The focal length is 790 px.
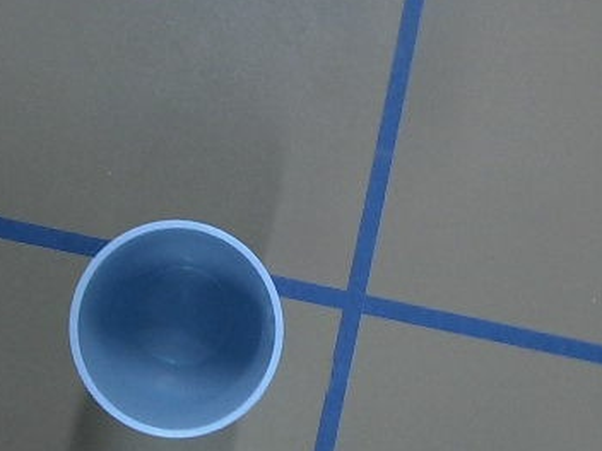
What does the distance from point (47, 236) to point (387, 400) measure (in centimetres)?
19.1

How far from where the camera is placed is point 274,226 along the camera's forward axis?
1.326 ft

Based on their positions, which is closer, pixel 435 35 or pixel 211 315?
pixel 211 315

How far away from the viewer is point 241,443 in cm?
39.5

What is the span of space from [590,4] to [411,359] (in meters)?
0.22

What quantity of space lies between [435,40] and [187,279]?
181 millimetres

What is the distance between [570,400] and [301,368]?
145mm

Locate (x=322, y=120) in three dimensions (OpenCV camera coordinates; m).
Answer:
(0.011, -0.054, 0.411)

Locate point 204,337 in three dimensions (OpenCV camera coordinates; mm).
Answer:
(-49, 56, 395)

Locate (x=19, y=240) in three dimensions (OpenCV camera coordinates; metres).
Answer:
(-0.139, 0.007, 0.387)

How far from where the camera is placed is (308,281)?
1.328 ft

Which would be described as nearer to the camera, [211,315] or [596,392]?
[211,315]

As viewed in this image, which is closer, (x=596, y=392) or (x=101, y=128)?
(x=101, y=128)

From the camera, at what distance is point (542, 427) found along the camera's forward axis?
1.368 feet

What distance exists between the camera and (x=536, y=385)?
41.8cm

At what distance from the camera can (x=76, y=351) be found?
284 millimetres

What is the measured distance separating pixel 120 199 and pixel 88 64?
70 mm

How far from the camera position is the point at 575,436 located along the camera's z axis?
41.9 centimetres

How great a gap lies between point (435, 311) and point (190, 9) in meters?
0.20

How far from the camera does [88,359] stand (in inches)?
11.67

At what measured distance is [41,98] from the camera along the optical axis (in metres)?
0.39
